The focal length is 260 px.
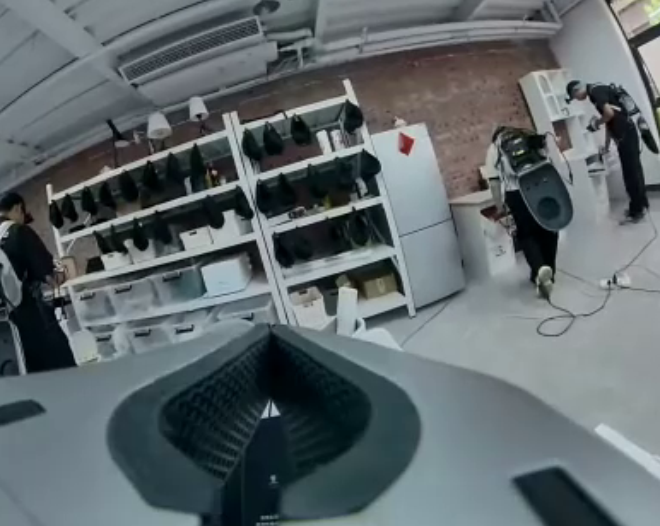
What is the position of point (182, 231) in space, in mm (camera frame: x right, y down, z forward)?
(-1307, -241, 2045)

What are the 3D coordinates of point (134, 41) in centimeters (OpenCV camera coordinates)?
(-165.7, -188.5, 128.4)

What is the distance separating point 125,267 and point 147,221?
1.595 ft

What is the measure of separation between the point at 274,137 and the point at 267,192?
44.2 cm

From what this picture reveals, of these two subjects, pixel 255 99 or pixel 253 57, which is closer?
pixel 253 57

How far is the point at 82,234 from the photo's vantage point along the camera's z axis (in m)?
1.747

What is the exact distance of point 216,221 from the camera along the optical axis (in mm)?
1882

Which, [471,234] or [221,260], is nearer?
[221,260]

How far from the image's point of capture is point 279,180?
1881 mm

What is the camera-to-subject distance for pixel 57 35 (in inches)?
26.23

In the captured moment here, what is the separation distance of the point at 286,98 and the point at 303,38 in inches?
26.79

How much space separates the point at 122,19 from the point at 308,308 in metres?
2.854

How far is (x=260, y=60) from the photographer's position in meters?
1.927

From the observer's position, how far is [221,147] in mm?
2036

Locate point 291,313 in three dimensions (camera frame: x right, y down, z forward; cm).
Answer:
(-30.6, 42.1, 215.0)

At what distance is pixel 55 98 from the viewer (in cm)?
136.2

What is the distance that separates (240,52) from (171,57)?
0.634 meters

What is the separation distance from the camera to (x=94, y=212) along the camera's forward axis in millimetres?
1746

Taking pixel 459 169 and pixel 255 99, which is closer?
pixel 255 99

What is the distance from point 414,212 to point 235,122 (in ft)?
5.551

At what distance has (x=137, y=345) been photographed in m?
1.999
